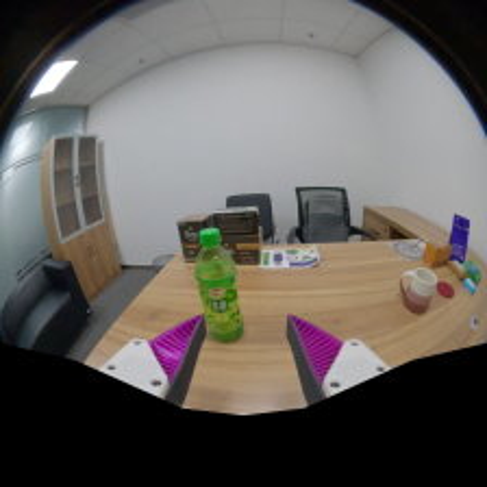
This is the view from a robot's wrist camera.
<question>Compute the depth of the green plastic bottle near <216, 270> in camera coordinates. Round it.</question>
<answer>Roughly 26 cm.</answer>
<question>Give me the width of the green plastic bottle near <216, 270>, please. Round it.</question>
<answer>5 cm or so.</answer>
